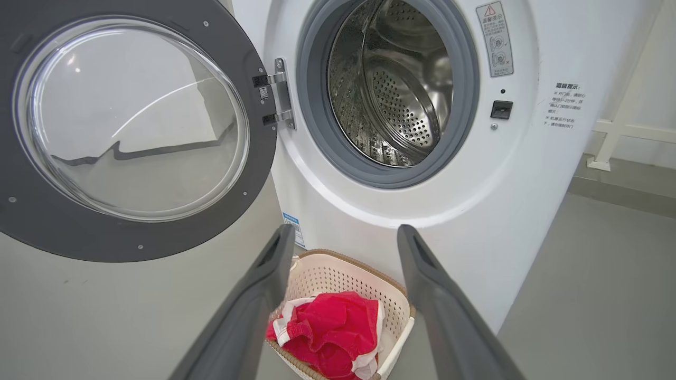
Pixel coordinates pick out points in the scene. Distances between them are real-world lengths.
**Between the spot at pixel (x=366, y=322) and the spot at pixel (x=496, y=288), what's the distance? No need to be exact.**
0.24 m

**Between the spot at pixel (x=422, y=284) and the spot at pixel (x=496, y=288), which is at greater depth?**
the spot at pixel (x=496, y=288)

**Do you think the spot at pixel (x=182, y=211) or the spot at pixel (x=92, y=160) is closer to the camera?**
the spot at pixel (x=92, y=160)

